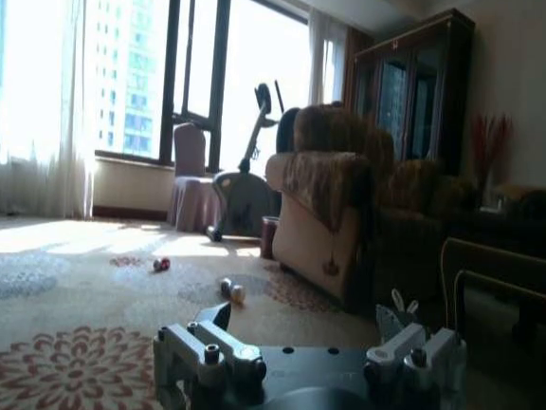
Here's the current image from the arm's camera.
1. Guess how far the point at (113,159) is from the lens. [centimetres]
around 340.4 centimetres
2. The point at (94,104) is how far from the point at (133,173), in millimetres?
around 635 millimetres
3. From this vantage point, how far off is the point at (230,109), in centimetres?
around 406.7 centimetres
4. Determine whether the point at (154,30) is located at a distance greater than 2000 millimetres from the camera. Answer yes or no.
yes
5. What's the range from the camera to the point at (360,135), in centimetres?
around 238.7 centimetres
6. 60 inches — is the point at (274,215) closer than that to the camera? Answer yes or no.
no
